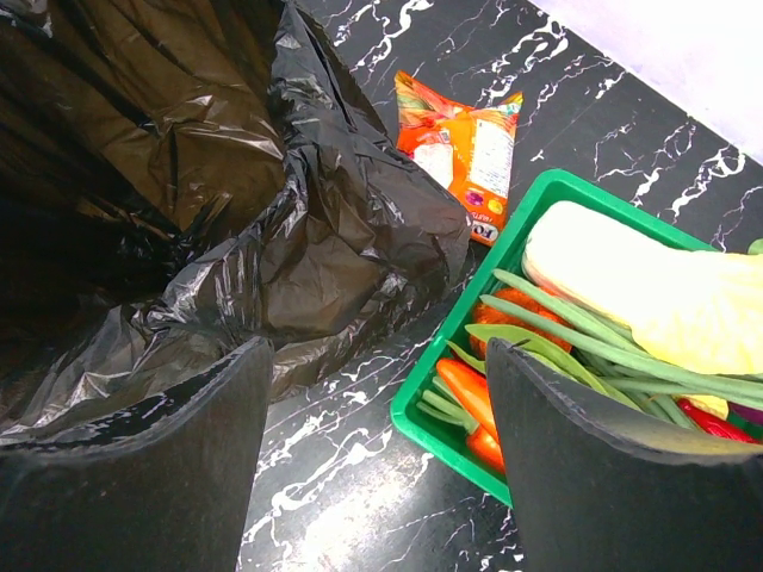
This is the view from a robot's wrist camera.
If the robot picked up the trash bag at pixel <208, 191>, it would carry it to the orange snack wrapper at pixel <461, 143> by moving it to the right in the frame.
If the green tray at pixel <554, 185> were picked up and set down at the trash bag at pixel <208, 191>, it would have traveled across the image to the left.
